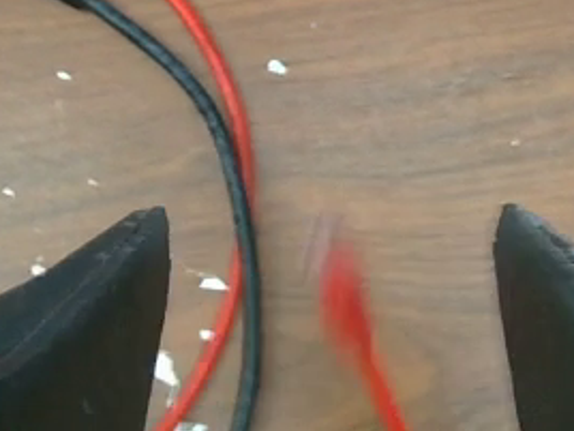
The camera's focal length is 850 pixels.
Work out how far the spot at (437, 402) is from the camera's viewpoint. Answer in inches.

12.1 inches.

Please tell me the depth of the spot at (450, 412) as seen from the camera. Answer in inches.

12.0 inches.

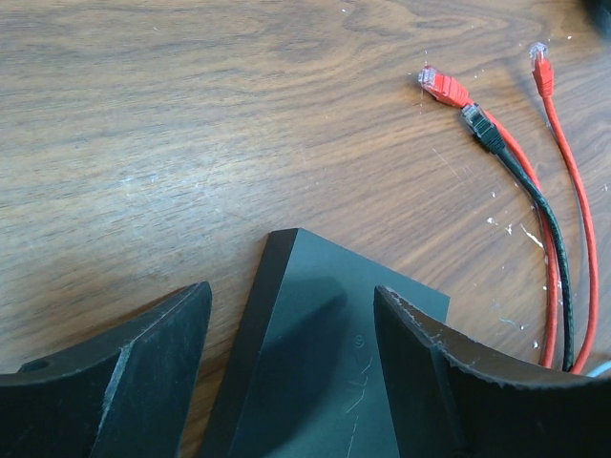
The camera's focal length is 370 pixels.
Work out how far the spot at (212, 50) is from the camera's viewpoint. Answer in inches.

6.3 inches.

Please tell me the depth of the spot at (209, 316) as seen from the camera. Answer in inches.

6.0 inches.

